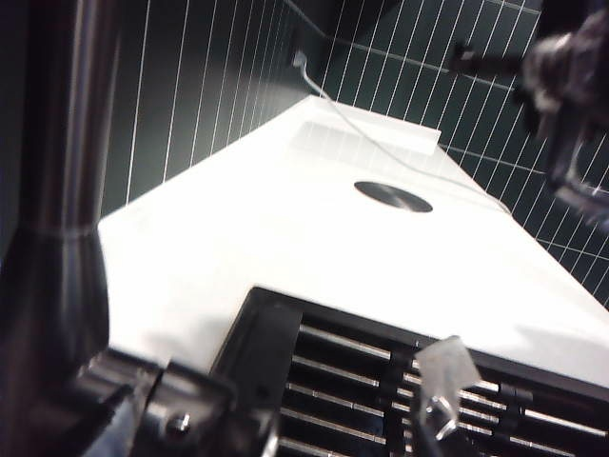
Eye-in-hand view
[request] So how far is pixel [383, 127] from the pipe at [57, 190]? No need to be exact.
[reply] Just about 71 inches.
[request] So how far away from us is pixel [51, 298] in this picture? No need to be exact.
[reply] Somewhere near 6 inches.
[request] I want to know how far pixel [551, 226] is from the camera. No need to be exact.
[reply] About 76 inches.
[request] farther from camera: the pipe at [57, 190] than pixel [367, 429]?
[reply] No
[request] Is pixel [410, 180] in excess of 60 inches from the lens?
[reply] No
